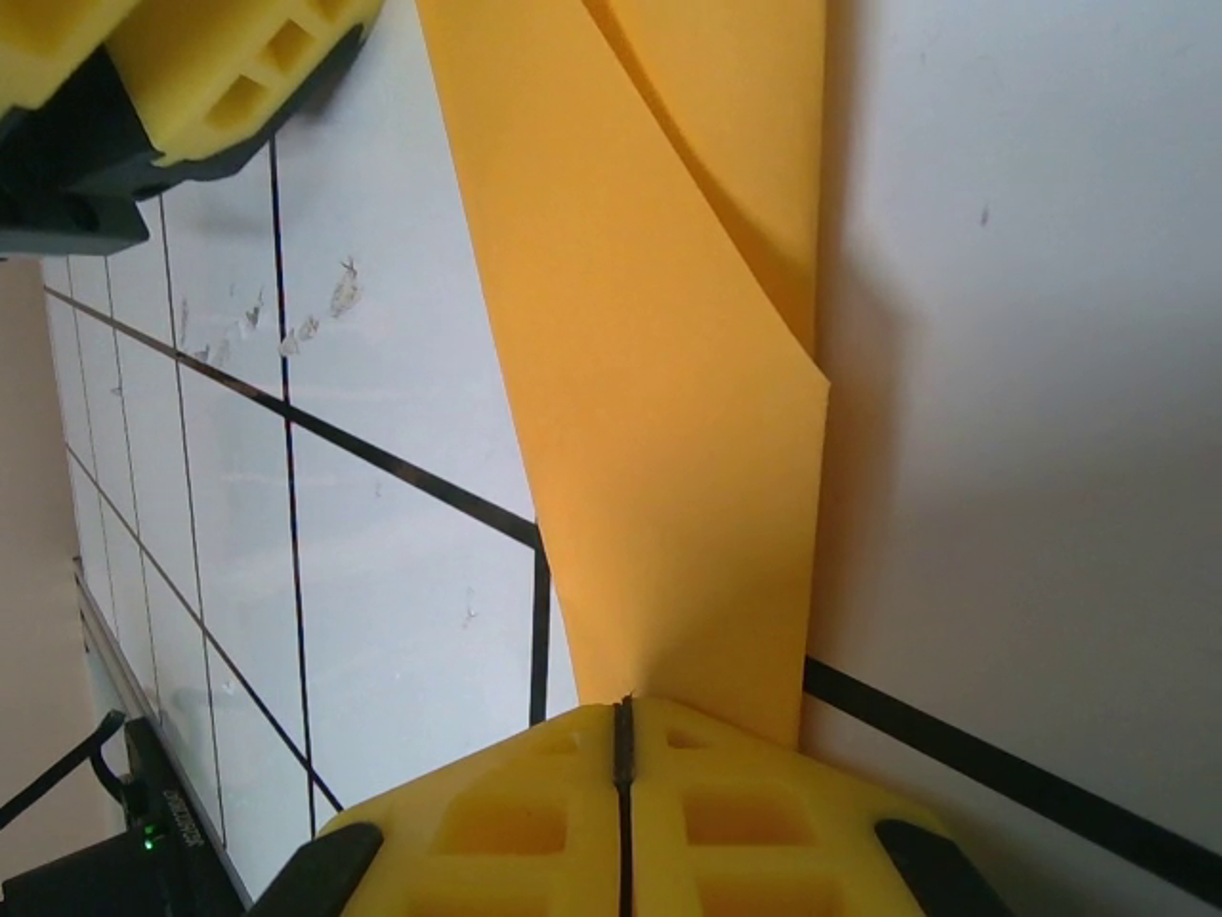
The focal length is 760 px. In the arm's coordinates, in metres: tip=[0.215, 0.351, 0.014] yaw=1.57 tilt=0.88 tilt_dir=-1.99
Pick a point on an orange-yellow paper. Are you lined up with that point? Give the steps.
Orange-yellow paper: pixel (669, 400)
Spot straight below the gripper: (656, 730)
Offset right in the picture ~ 0.008 m
Offset up in the picture ~ 0.042 m
Picture right, in the arm's axes = (cos(yaw), sin(yaw)) = (cos(1.57), sin(1.57)) = (0.001, 1.000)
Picture up, in the arm's axes = (-sin(yaw), cos(yaw)) = (-1.000, 0.001)
Move = offset right * picture right + offset up * picture up = 0.008 * (0.001, 1.000) + 0.042 * (-1.000, 0.001) = (-0.042, 0.008) m
Goal = tip + move = (0.215, 0.351) + (-0.042, 0.008) = (0.173, 0.359) m
Length of the move = sqrt((-0.042)**2 + 0.008**2) = 0.043 m
Lined up (within 0.02 m)? 0.043 >= 0.02, so no
